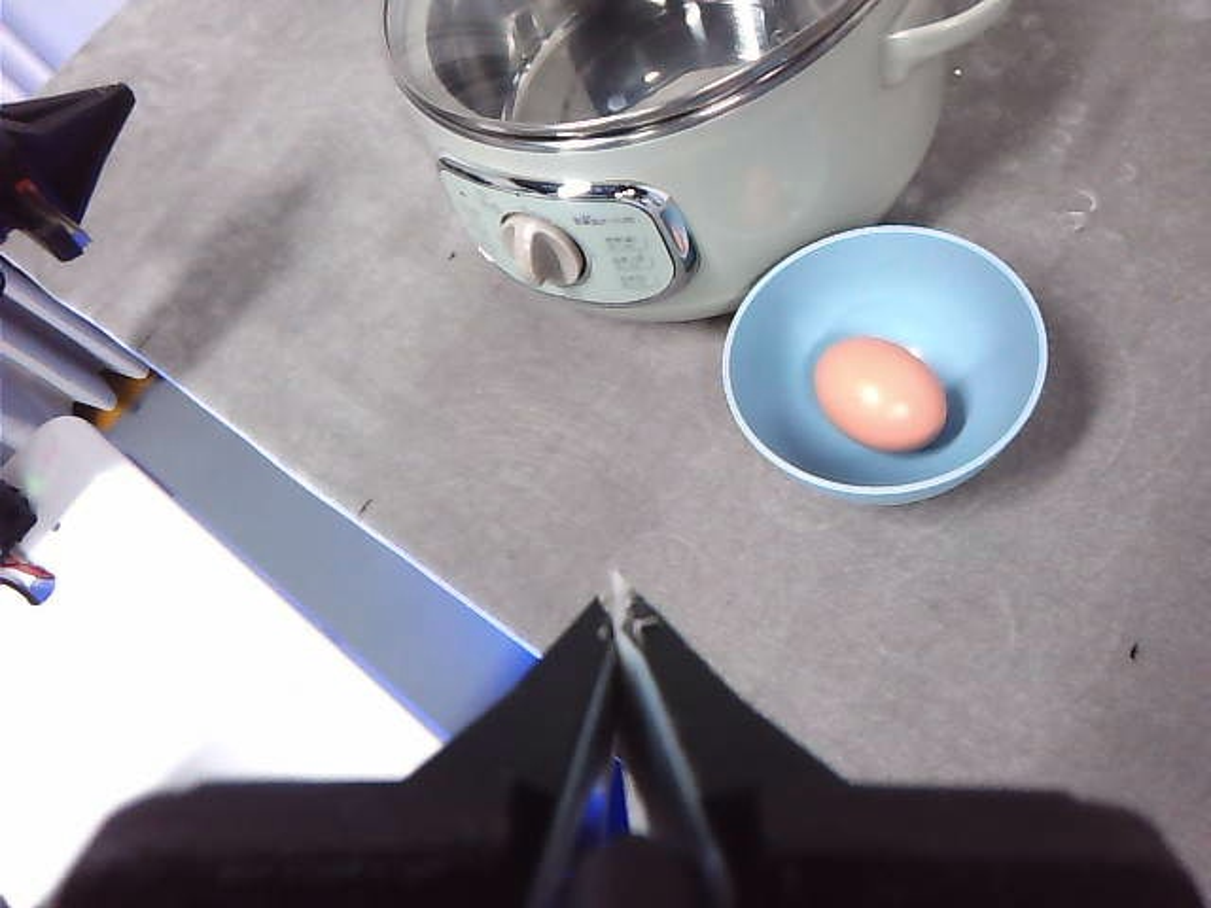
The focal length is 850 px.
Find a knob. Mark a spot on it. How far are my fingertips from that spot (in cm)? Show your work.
Where the fingertips would meet: at (619, 616), depth ≈ 13.4 cm
Knob: at (549, 256), depth ≈ 36.1 cm
Forward = object depth - fingertip depth = 36.1 - 13.4 = 22.7 cm
Right of the fingertips ≈ -3.0 cm
Down from the fingertips ≈ -10.9 cm
Distance = √(forward² + right² + down²) = √(22.7² + (-3.0)² + (-10.9)²) = 25.4 cm
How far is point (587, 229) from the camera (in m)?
0.345
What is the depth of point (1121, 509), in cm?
33.2
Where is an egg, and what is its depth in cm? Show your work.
Location: (880, 396)
Opposite edges: (823, 352), (935, 436)
Size in the image = √((935 - 823)² + (436 - 352)²) = 140 px
True size ≈ 5.8 cm
Depth = focal length × true size / size in the image = 850 × 5.8 / 140 = 35.2 cm
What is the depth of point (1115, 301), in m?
0.369
